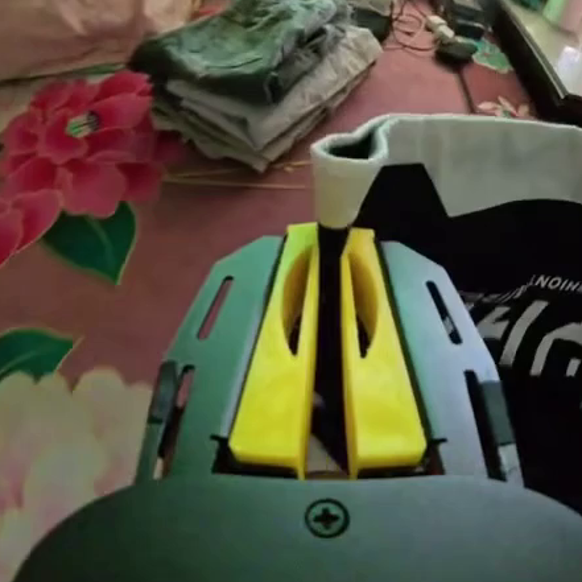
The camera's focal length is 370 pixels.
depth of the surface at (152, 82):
55.3 centimeters
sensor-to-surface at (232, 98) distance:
49.5 centimeters
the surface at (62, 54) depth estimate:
63.9 centimeters
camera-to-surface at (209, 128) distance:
54.6 centimeters
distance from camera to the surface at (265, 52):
45.3 centimeters
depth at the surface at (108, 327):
46.4 centimeters
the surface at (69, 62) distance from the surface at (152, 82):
32.8 centimeters
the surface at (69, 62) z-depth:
66.2 centimeters
